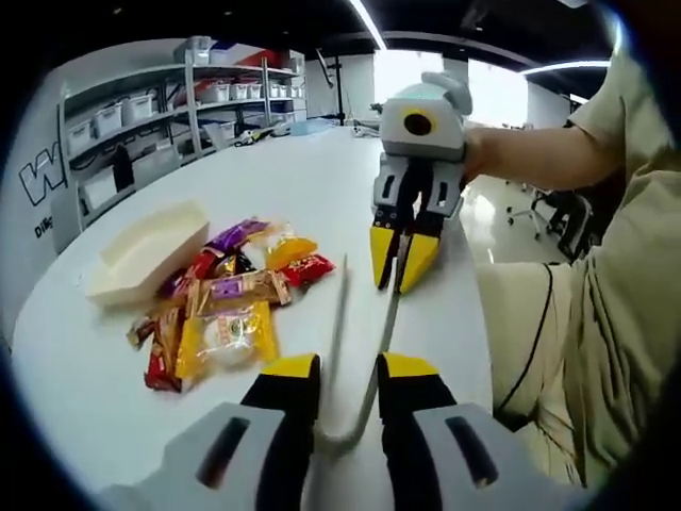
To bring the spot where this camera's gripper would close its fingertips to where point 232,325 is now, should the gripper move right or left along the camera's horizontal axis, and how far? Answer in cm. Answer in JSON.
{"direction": "left", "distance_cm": 7.0}

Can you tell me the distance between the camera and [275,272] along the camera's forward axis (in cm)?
18.2

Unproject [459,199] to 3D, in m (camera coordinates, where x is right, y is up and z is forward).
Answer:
(0.098, 0.048, 0.172)

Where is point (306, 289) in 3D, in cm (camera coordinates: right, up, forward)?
(-3.1, -2.7, 17.8)

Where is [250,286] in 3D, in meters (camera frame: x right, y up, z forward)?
(-0.072, -0.024, 0.159)

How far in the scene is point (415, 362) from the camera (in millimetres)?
95

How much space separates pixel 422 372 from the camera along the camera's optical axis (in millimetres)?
84

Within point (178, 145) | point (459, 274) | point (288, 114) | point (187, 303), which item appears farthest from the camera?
point (288, 114)

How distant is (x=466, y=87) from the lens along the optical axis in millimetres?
131

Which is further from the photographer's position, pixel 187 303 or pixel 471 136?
pixel 471 136

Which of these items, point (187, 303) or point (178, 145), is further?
point (178, 145)

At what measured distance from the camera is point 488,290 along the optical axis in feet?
0.75

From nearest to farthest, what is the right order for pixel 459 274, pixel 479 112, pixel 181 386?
1. pixel 181 386
2. pixel 459 274
3. pixel 479 112

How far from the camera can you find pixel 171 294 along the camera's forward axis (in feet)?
0.52

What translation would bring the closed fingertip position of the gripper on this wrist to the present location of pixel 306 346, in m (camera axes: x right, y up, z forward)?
(-0.022, -0.008, 0.010)

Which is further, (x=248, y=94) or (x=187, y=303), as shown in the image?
(x=248, y=94)

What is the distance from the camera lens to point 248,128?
2942 mm

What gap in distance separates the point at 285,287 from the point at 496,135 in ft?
0.97

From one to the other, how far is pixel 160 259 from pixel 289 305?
0.20 m

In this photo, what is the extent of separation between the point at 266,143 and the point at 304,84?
385.4 cm

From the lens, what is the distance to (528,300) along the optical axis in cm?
19.7

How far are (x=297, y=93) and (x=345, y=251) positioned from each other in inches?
179.60

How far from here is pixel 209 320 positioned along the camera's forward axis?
0.13 metres

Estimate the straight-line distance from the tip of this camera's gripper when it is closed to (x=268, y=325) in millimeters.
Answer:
50

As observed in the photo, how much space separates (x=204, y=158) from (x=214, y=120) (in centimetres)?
222.8

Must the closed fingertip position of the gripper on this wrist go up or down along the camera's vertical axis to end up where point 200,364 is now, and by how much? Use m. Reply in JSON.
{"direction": "down", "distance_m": 0.020}

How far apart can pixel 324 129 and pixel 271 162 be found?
3.062 feet
